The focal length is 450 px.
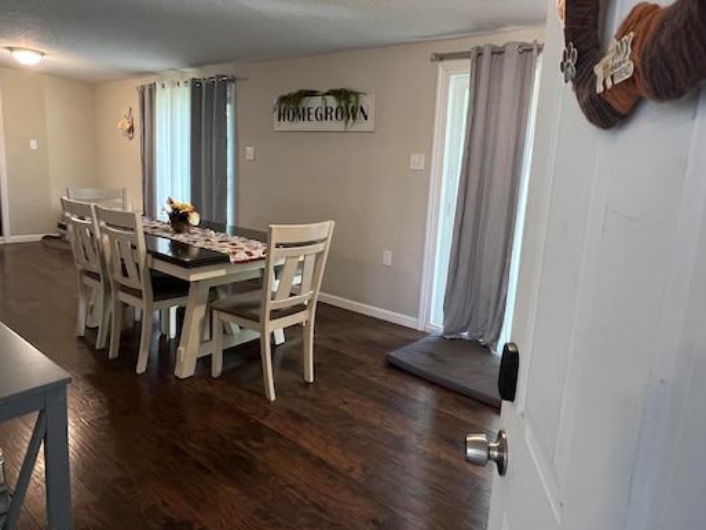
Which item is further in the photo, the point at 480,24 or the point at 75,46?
the point at 75,46

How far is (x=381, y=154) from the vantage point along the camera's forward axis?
3.53m

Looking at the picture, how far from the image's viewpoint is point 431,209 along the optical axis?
3.33m

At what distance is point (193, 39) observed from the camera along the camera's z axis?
11.4 feet

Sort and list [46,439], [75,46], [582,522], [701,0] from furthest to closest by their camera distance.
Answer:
[75,46] > [46,439] > [582,522] > [701,0]

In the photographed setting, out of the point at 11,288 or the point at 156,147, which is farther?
the point at 156,147

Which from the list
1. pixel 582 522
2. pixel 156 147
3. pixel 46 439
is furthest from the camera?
pixel 156 147

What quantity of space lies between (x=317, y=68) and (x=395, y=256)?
68.8 inches

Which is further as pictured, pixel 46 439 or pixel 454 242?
pixel 454 242

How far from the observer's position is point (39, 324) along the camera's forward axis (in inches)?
129

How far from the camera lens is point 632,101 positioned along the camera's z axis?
36 cm

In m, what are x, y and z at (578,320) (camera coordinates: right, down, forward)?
(0.25, 0.06, 0.49)

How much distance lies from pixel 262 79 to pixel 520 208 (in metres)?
2.70

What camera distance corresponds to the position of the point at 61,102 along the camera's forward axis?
5996 millimetres

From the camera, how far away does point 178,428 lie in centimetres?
215

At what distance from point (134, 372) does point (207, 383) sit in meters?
0.45

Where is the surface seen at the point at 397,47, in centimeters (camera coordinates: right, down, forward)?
(33, -163, 332)

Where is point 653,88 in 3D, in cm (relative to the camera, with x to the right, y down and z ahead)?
(21, -12, 31)

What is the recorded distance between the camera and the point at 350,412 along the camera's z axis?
2356mm

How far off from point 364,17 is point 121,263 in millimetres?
2089

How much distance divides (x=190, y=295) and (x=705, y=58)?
2.55 meters

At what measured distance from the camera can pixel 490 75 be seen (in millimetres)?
2862

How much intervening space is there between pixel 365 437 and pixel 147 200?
4.44 m
